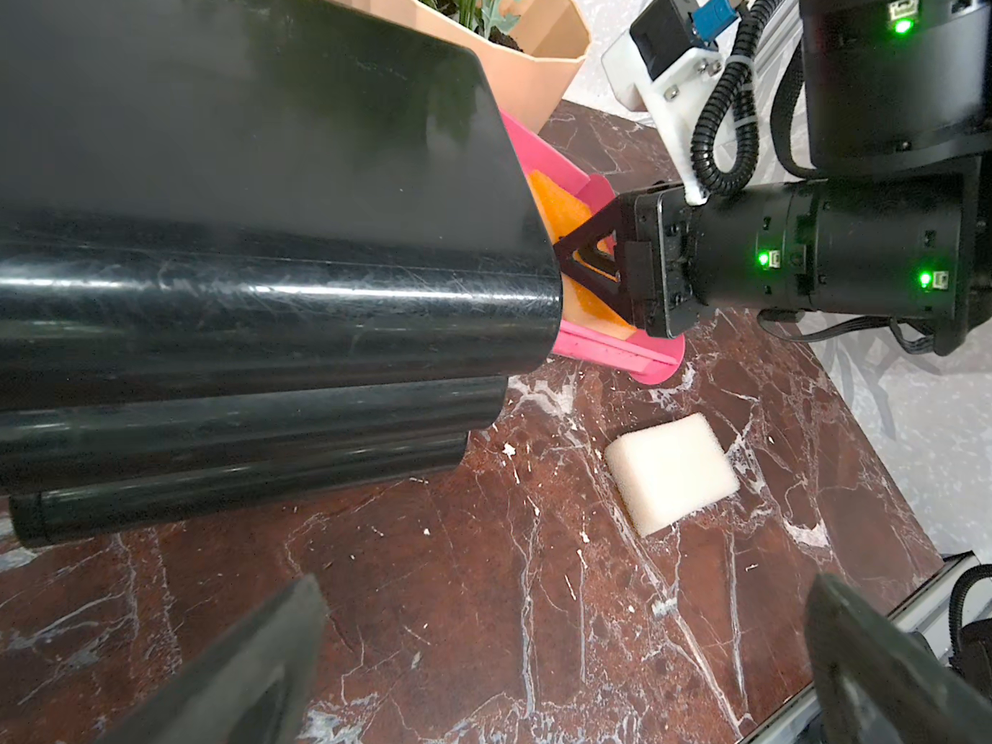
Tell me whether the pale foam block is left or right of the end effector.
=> Right
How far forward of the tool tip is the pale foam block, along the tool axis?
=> About 0.241 m
